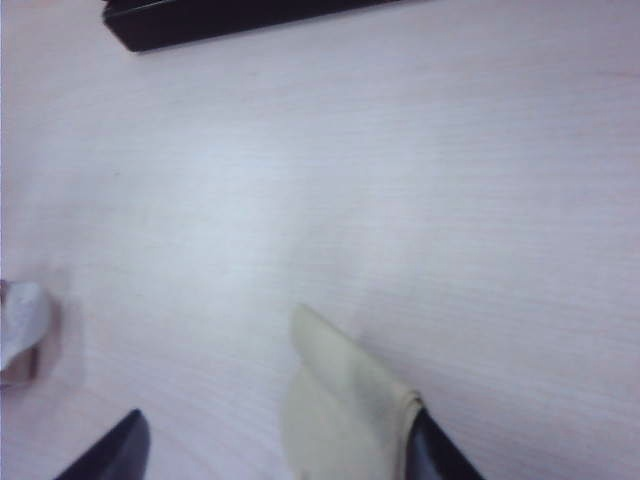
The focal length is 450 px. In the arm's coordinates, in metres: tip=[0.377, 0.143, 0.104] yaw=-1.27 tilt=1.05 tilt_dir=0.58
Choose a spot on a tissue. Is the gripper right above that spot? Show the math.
Tissue: at (339, 401)
Where the gripper would land: (379, 429)
Offset right in the picture ≈ -0.016 m
Offset up in the picture ≈ 0.009 m
Picture right, in the arm's axes = (cos(yaw), sin(yaw)) = (cos(-1.27), sin(-1.27)) = (0.296, -0.955)
Picture up, in the arm's axes = (-sin(yaw), cos(yaw)) = (0.955, 0.296)
Move = offset right × picture right + offset up × picture up = -0.016 × (0.296, -0.955) + 0.009 × (0.955, 0.296) = (0.004, 0.018) m
Target = tip + move = (0.377, 0.143) + (0.004, 0.018) = (0.381, 0.161) m
Length of the move = √(0.004² + 0.018²) = 0.018 m
Lined up (within 0.02 m)? 0.018 < 0.02, so yes
